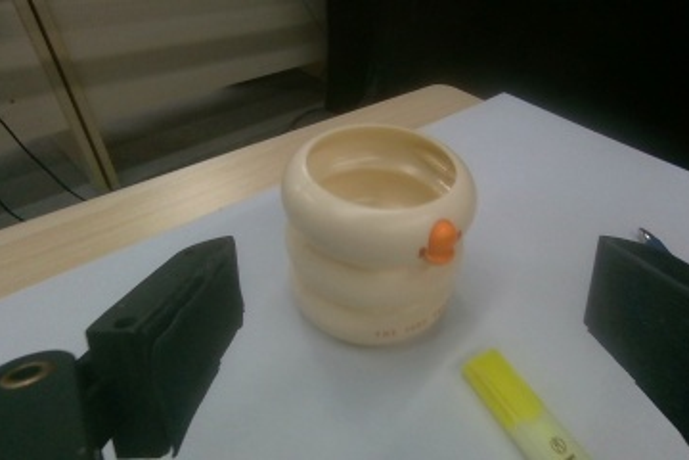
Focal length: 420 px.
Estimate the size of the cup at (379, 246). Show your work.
Real size ≈ 12.4 cm
Endpoints: (379, 125), (379, 344)
Apparent size = 344 - 125 = 219 px
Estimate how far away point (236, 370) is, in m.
0.23
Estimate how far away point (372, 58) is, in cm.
138.6
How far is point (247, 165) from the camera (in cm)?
41.4
